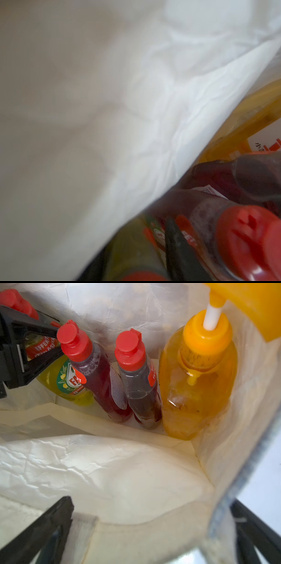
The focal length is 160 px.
What's the fingertip-to-target distance if the target is the slim yellow-green bottle @ (66, 382) (cm)? Reply in plain English.
21.3 centimeters.
What's the fingertip-to-target distance if the target is the big orange pump bottle @ (197, 380) (cm)? Reply in plain English.
10.3 centimeters.
